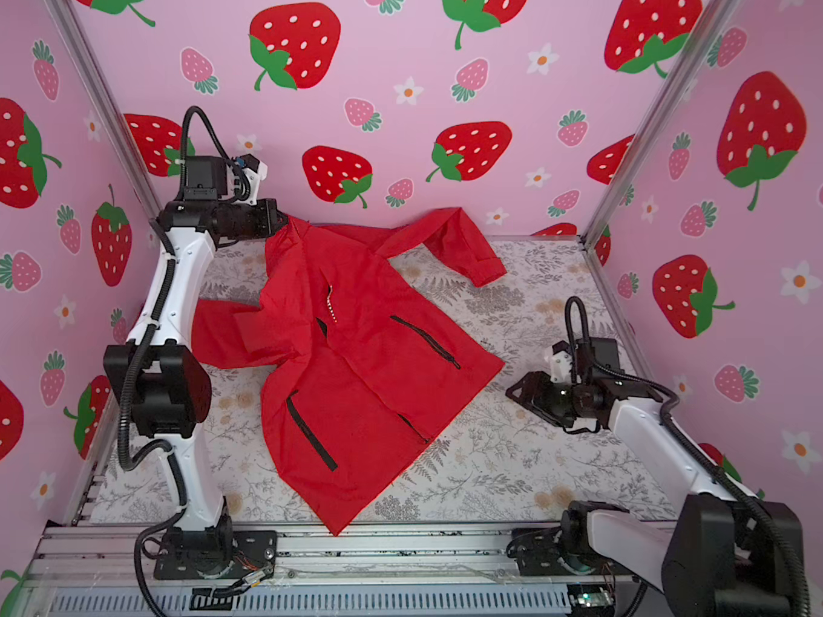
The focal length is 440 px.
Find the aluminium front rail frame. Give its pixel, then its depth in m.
(448, 570), 0.740 m
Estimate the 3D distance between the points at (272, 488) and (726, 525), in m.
0.67
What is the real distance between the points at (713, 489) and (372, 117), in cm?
86.5
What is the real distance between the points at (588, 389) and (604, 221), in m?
0.72
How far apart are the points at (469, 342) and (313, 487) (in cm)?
45.4
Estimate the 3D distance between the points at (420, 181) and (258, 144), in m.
0.41
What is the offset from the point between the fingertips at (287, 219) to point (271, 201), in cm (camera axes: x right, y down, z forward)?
-1.2, -1.6, -10.1
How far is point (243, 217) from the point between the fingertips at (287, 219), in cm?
13.5
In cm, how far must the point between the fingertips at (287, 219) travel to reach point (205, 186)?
21.8
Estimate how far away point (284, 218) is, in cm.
85.2
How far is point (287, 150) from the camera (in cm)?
106.4
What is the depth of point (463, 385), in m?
0.95
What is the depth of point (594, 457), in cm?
85.7
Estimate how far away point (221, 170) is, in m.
0.70
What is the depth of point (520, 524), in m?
0.78
